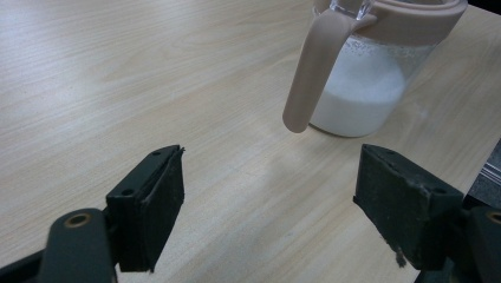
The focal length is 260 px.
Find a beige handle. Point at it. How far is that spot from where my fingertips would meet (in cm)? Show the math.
Where the fingertips would meet: at (272, 158), depth ≈ 11.4 cm
Beige handle: at (332, 26), depth ≈ 11.9 cm
Ahead = object depth - fingertip depth = 11.9 - 11.4 = 0.5 cm
Right of the fingertips ≈ 2.9 cm
Down from the fingertips ≈ -6.1 cm
Total distance = sqrt(ahead^2 + right^2 + down^2) = sqrt(0.5^2 + 2.9^2 + (-6.1)^2) = 6.8 cm
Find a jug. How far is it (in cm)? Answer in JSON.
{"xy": [378, 35], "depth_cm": 13.1}
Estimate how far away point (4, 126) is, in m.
0.173
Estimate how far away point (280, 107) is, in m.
0.212
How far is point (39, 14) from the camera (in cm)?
26.7
